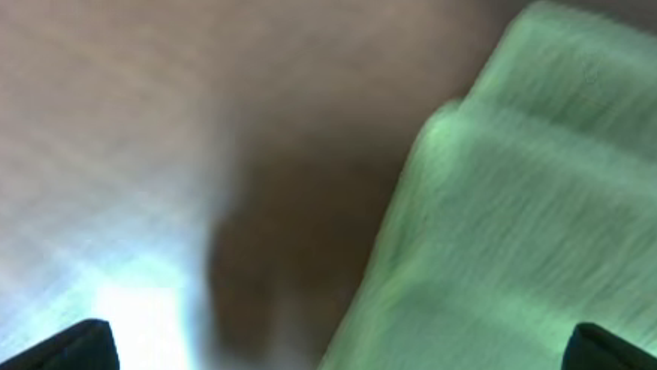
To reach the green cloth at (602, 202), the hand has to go right.
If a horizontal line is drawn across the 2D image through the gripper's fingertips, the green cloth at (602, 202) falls above it.
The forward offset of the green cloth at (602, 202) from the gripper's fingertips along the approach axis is 48 mm.
